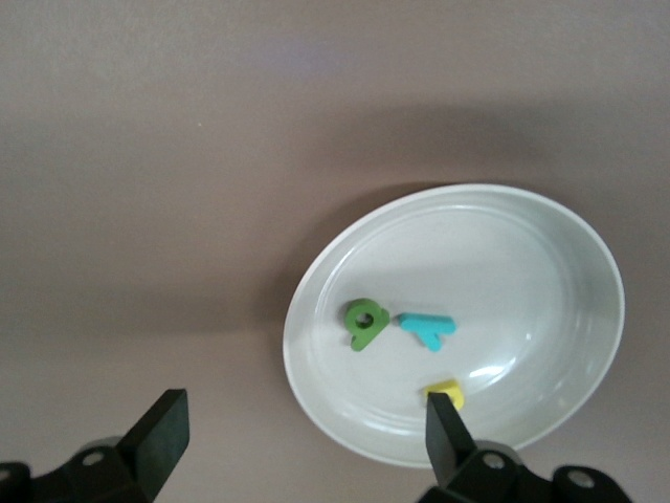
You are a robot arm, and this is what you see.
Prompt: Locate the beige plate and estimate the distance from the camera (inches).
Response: (565, 242), 8.8 inches

